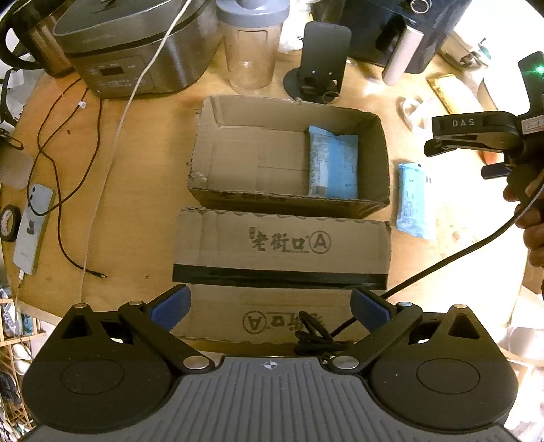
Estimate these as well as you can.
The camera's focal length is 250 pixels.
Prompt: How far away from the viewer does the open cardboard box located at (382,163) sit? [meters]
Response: 0.290 m

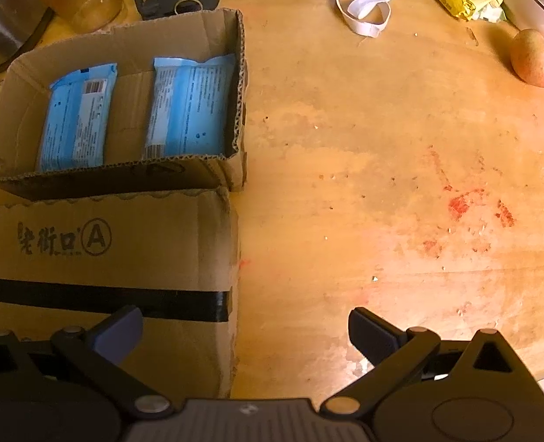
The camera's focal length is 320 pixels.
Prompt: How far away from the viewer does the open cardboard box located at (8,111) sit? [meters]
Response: 0.221 m

